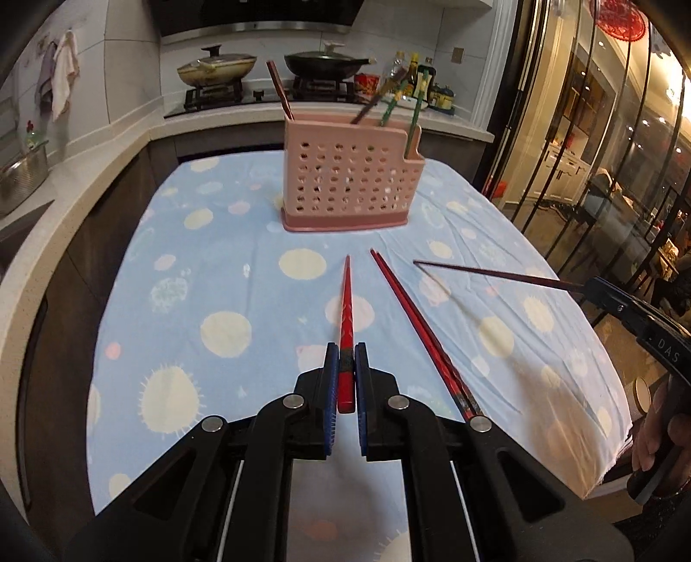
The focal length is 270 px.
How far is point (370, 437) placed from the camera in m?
0.062

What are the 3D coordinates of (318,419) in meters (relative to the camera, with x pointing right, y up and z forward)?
(-0.008, -0.040, 0.069)

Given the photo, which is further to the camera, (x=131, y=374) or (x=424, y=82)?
(x=424, y=82)

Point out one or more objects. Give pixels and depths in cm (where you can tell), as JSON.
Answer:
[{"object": "tablecloth", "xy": [216, 268], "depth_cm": 27.5}, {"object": "pink holder", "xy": [346, 182], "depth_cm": 30.3}, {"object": "red chopstick", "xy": [346, 311]}]

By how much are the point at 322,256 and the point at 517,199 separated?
8.988ft

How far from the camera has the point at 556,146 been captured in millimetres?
2037

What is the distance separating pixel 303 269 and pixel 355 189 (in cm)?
11.8

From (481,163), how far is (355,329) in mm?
1161

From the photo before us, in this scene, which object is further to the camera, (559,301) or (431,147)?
(431,147)

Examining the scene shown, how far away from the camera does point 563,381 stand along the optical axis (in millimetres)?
226

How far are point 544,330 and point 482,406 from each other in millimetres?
167

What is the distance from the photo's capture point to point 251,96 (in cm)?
76.9

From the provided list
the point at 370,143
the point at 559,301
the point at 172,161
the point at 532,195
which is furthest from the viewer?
the point at 532,195

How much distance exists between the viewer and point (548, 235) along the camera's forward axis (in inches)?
83.40

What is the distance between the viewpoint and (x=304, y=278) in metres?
0.284

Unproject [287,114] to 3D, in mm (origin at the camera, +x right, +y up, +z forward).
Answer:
(-68, 193, 261)

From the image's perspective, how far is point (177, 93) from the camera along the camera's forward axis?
84.2 centimetres

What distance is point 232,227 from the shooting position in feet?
1.076
